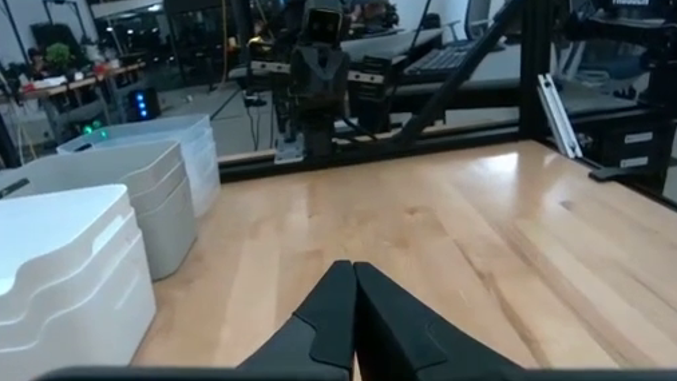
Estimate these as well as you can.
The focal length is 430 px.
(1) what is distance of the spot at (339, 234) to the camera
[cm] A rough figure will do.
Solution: It's 52 cm away.
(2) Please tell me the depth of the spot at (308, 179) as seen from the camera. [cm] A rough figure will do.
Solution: About 72 cm.
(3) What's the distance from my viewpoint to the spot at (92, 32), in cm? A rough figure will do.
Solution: 418 cm.
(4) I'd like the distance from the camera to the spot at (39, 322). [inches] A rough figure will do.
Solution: Depth: 11 in.
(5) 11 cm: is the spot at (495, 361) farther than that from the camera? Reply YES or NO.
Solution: NO
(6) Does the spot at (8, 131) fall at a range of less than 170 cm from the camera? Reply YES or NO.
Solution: NO
